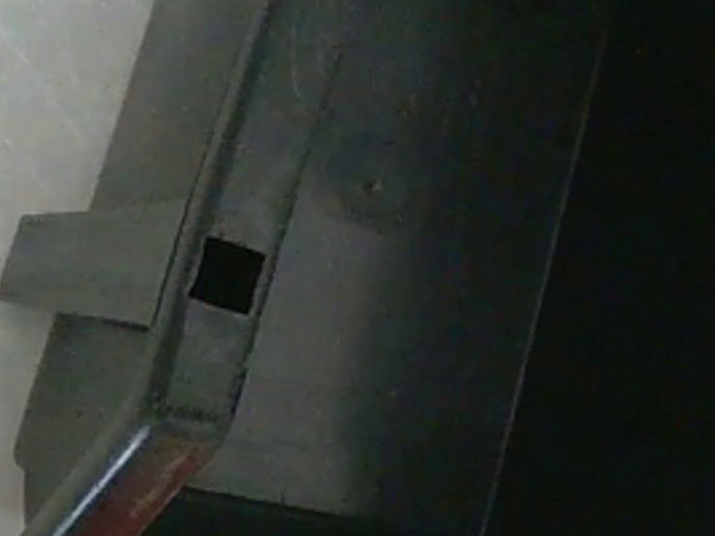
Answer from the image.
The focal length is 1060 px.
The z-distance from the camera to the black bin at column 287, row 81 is 12.1 cm.
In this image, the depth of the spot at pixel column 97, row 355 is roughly 15.2 cm.
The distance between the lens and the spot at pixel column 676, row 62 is 22.3 cm.
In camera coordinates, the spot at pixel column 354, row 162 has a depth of 21.0 cm.
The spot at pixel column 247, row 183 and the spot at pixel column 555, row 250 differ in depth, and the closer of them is the spot at pixel column 247, row 183.
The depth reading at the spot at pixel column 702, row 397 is 19.6 cm.
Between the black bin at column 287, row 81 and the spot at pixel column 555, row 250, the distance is 12.7 cm.
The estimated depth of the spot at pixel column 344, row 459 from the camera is 20.9 cm.
